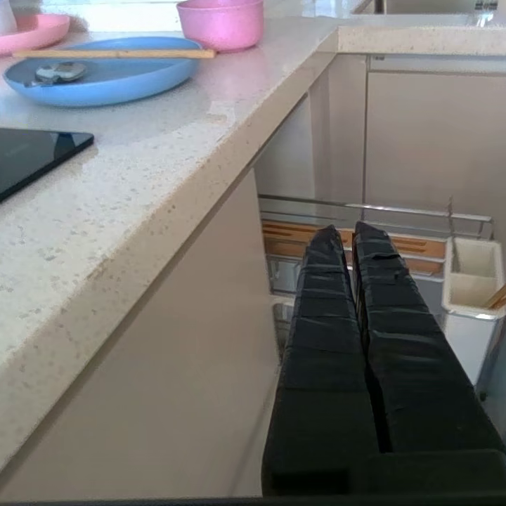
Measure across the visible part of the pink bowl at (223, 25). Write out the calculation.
True span: about 10.2 cm
Opposite edges: (182, 25), (263, 25)
Span in pixels = 263 - 182 = 81 px
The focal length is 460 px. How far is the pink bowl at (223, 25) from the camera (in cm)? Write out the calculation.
Distance from the camera = focal length * true span / span in pixels = 460 * 10.2 / 81 = 57.9 cm
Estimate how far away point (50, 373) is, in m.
0.21
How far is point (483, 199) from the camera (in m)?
0.83
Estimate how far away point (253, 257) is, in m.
0.53
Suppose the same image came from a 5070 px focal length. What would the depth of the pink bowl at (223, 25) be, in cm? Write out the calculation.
Distance from the camera = focal length * true span / span in pixels = 5070 * 10.2 / 81 = 638.4 cm
